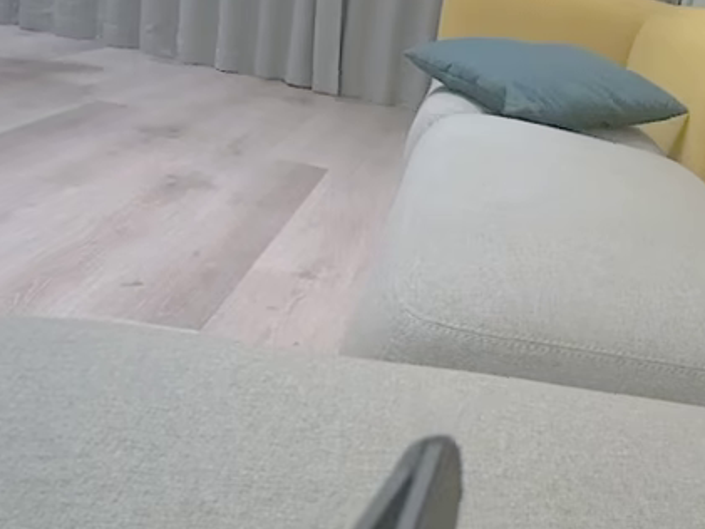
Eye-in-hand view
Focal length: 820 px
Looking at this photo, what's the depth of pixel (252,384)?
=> It's 1.5 feet away.
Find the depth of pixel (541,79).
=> It's 5.7 feet away.
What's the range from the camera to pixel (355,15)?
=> It's roughly 12.7 feet from the lens.
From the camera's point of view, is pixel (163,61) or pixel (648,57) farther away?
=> Pixel (163,61), it's more distant.
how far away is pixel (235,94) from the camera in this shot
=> Its depth is about 11.3 feet.
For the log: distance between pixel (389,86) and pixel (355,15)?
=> They're about 1.0 feet apart.
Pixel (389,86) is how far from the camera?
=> 12.9 feet, roughly.
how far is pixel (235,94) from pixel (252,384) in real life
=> ~10.1 feet
